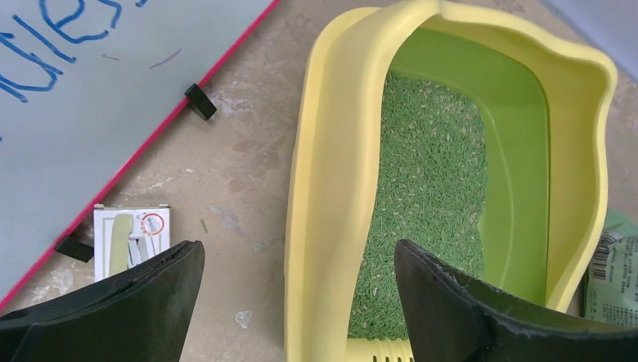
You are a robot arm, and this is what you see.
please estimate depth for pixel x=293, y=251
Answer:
26.6 centimetres
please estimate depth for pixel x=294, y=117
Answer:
35.9 centimetres
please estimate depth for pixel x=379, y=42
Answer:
22.3 centimetres
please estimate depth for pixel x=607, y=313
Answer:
43.6 centimetres
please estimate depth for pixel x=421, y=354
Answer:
11.1 centimetres
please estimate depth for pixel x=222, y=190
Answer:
33.0 centimetres
